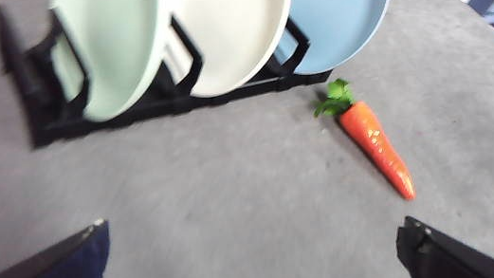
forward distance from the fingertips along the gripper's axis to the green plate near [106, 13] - 35.4cm
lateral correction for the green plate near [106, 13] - Left
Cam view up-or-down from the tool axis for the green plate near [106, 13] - Up
